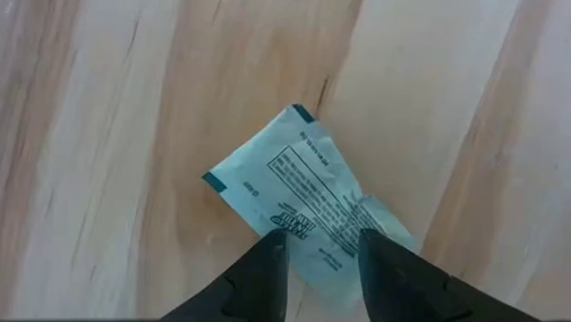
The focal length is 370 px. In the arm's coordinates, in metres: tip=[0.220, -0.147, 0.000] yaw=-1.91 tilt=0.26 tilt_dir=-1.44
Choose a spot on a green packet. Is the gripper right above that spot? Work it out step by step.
Green packet: pixel (283, 180)
Spot straight below the gripper: (324, 244)
Offset right in the picture ≈ -0.014 m
Offset up in the picture ≈ 0.022 m
Picture right, in the arm's axes = (cos(yaw), sin(yaw)) = (cos(-1.91), sin(-1.91)) = (-0.333, -0.943)
Picture up, in the arm's axes = (-sin(yaw), cos(yaw)) = (0.943, -0.333)
Move = offset right · picture right + offset up · picture up = -0.014 · (-0.333, -0.943) + 0.022 · (0.943, -0.333) = (0.025, 0.006) m
Target = tip + move = (0.220, -0.147) + (0.025, 0.006) = (0.245, -0.141) m
Length of the move = √(0.025² + 0.006²) = 0.026 m
Lined up (within 0.02 m)? 0.026 ≥ 0.02, so no
